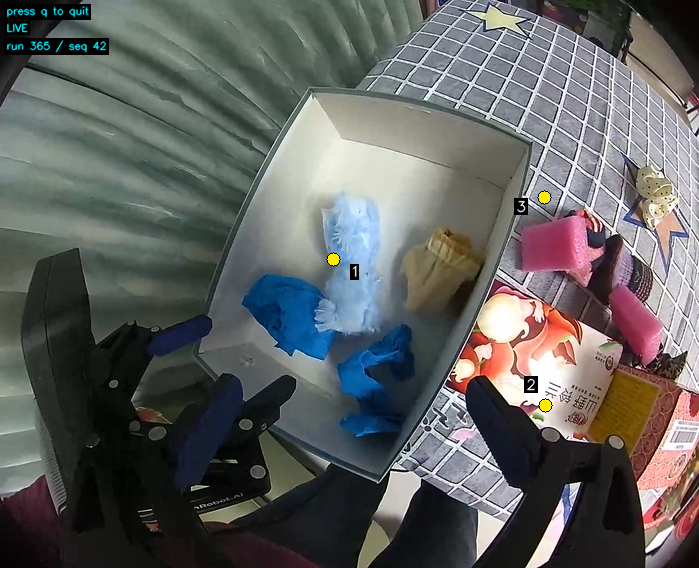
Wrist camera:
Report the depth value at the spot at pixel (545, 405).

about 15.9 centimetres

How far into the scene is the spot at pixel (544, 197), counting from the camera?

about 21.6 centimetres

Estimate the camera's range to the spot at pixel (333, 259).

about 24.0 centimetres

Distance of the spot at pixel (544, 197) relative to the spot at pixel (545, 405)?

about 20.5 centimetres

